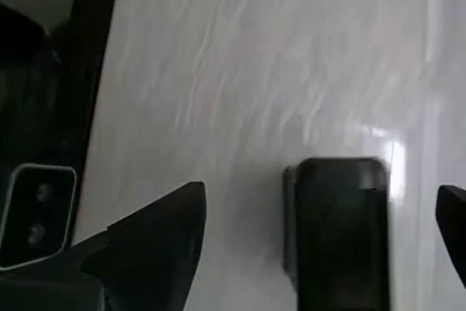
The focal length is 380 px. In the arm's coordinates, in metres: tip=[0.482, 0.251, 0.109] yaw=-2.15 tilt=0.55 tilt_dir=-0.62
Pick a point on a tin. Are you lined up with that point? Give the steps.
Tin: at (339, 246)
Spot straight below the gripper: (318, 199)
Gap right in the image ≈ 0.007 m
Gap up in the image ≈ -0.014 m
Image right, in the arm's axes = (cos(yaw), sin(yaw)) = (cos(-2.15), sin(-2.15)) = (-0.547, -0.837)
Image up, in the arm's axes = (-sin(yaw), cos(yaw)) = (0.837, -0.547)
Move = gap right × image right + gap up × image up = 0.007 × (-0.547, -0.837) + (-0.014) × (0.837, -0.547) = (-0.016, 0.002) m
Goal = tip + move = (0.482, 0.251) + (-0.016, 0.002) = (0.466, 0.253) m
Distance to move = √((-0.016)² + 0.002²) = 0.016 m
Lined up (within 0.02 m)? 0.016 < 0.02, so yes
